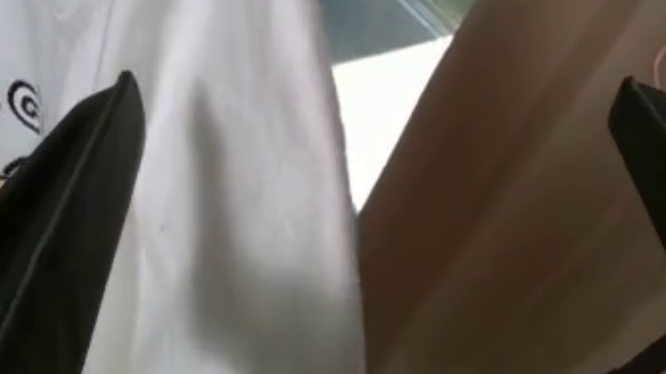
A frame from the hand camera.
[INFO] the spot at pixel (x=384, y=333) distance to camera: 1.17 metres
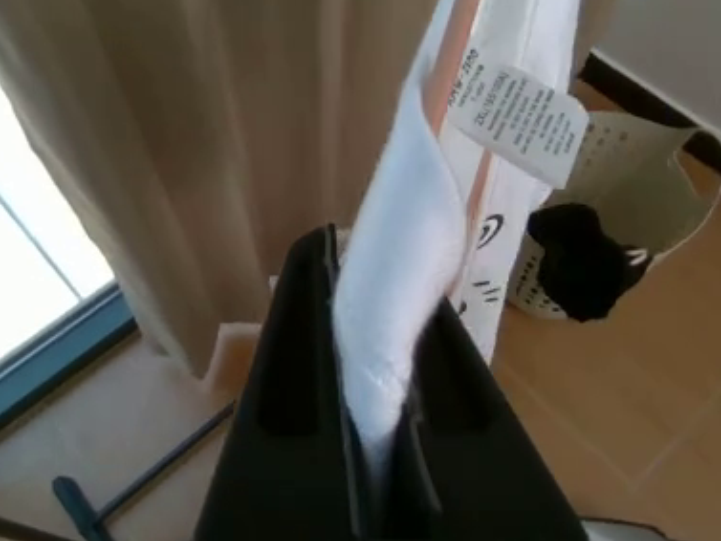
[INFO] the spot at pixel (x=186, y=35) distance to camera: 0.66 metres
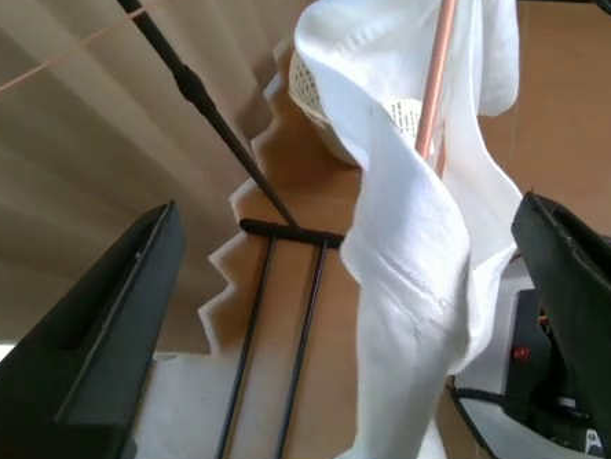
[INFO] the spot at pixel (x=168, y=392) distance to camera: 1.34 metres
